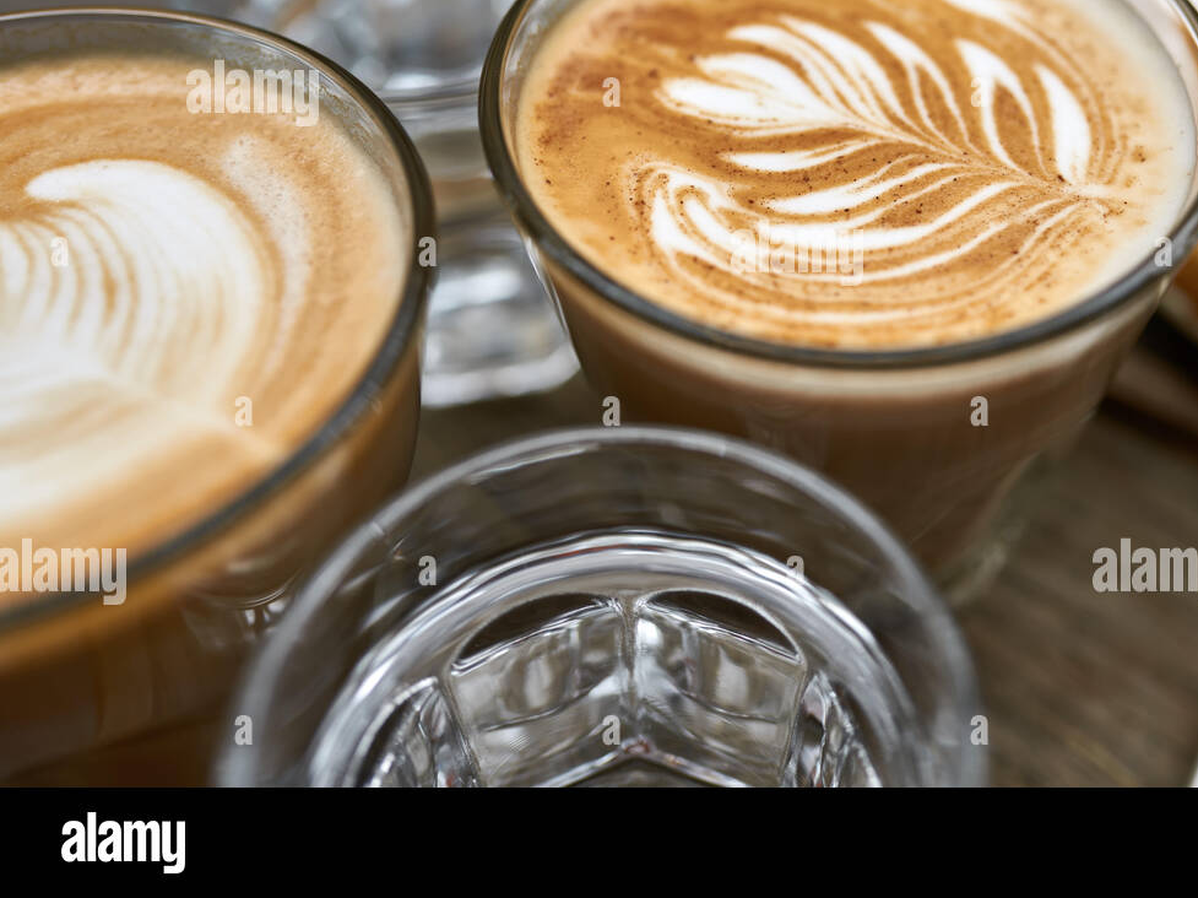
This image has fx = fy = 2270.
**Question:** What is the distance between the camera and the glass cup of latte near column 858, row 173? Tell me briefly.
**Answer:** Close to 25.9 cm.

